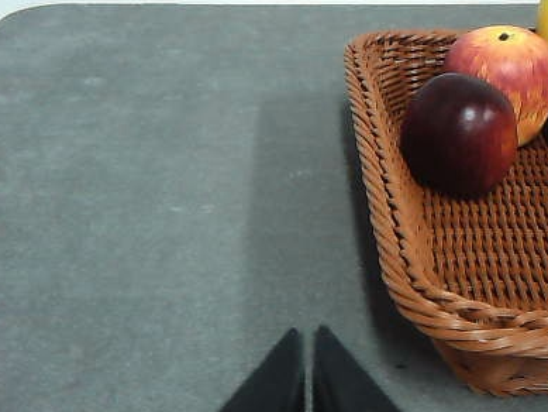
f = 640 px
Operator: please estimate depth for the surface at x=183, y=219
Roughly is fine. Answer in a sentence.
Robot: From where the picture was taken, the surface at x=183, y=219 is about 36 centimetres away.
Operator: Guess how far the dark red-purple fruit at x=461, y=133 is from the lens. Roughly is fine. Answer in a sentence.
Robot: The distance between the lens and the dark red-purple fruit at x=461, y=133 is 33 centimetres.
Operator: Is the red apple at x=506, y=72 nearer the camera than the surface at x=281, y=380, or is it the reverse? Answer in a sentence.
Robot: In this photo, of the red apple at x=506, y=72 and the surface at x=281, y=380, the one closer to the camera is the surface at x=281, y=380.
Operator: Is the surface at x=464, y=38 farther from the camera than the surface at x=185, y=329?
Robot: Yep
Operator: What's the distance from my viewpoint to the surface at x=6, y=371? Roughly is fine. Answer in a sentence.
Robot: The distance from the camera to the surface at x=6, y=371 is 27 centimetres.
